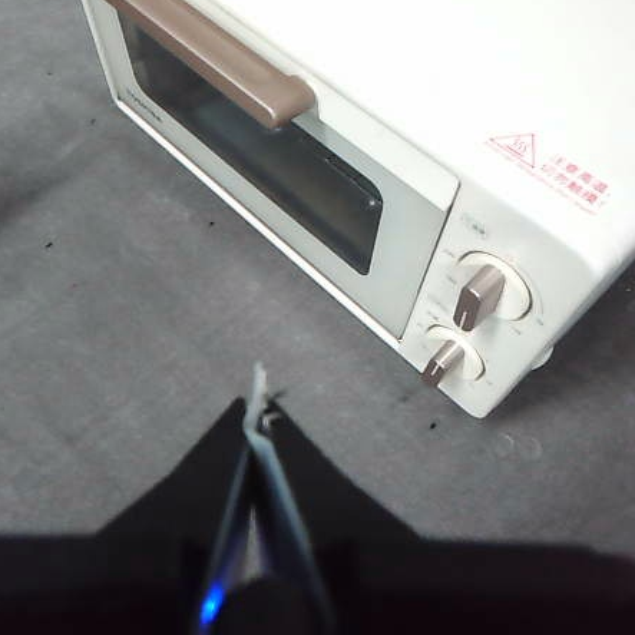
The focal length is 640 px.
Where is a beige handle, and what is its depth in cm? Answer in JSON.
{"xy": [271, 96], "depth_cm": 28.3}
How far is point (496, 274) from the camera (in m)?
0.274
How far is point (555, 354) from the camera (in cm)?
43.5
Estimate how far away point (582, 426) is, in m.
0.412
